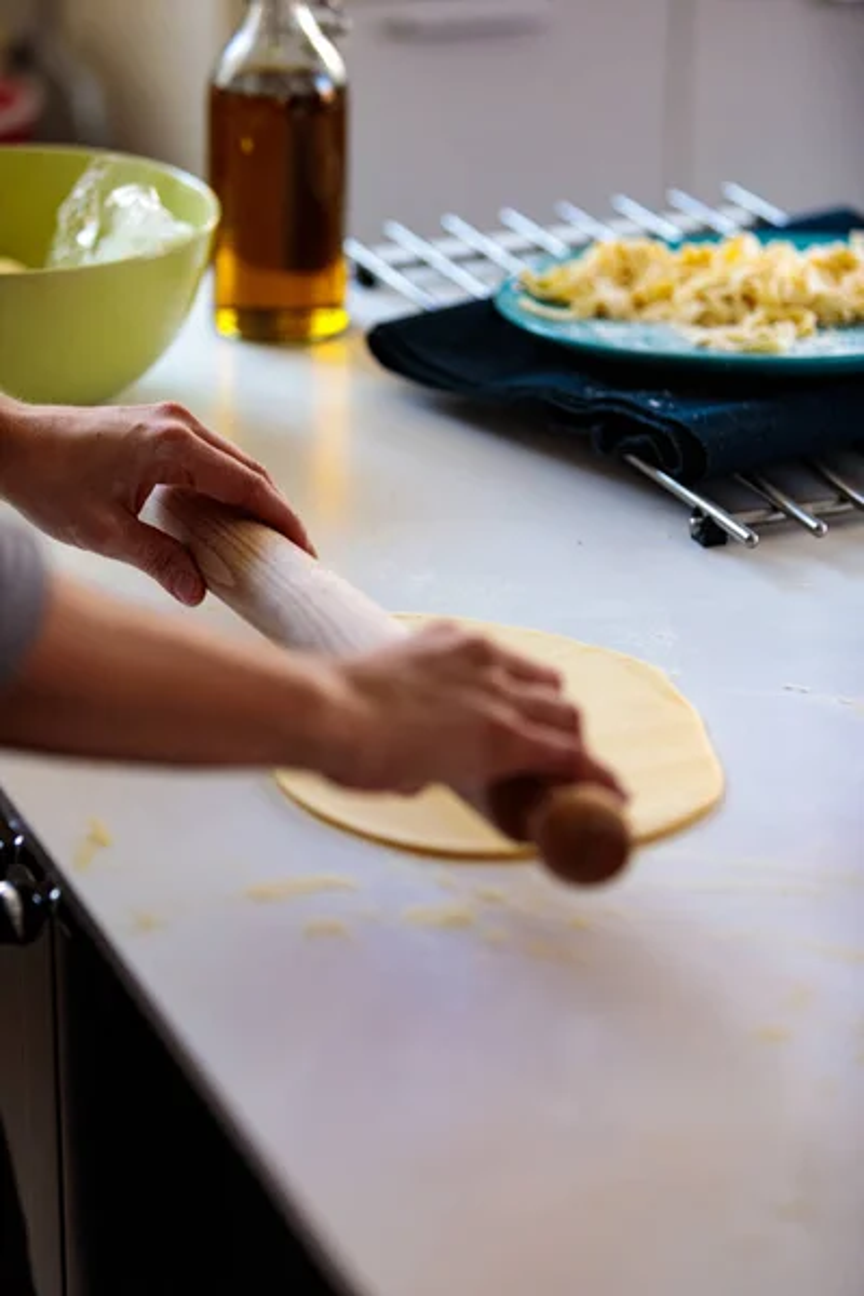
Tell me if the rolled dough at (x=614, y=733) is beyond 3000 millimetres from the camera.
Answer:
No.
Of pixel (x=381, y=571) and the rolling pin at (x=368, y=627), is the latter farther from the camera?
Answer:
No.
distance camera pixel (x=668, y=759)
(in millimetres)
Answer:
Its depth is about 1585 millimetres.
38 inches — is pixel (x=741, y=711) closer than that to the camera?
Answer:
No.
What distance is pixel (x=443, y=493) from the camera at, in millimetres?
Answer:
2006 millimetres or so.
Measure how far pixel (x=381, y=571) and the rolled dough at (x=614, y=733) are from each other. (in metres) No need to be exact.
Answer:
It comes to 0.30 metres.
